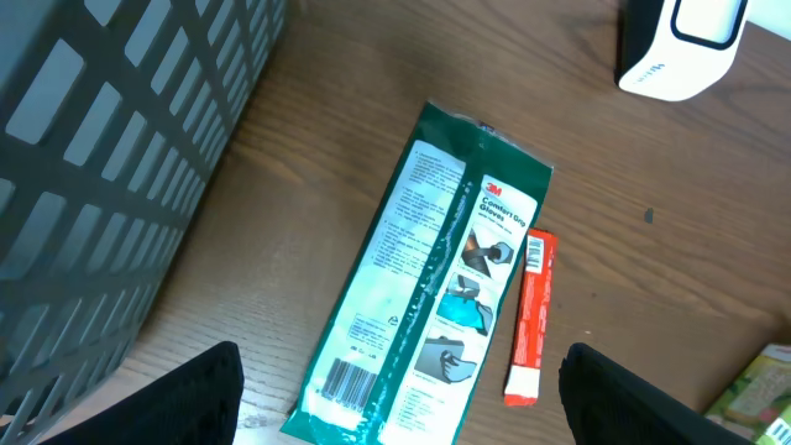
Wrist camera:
The forward offset of the orange packet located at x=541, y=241 from the gripper's fingertips along the approach axis is 257 mm.
Compared with the jaws, the orange packet is off to the right.
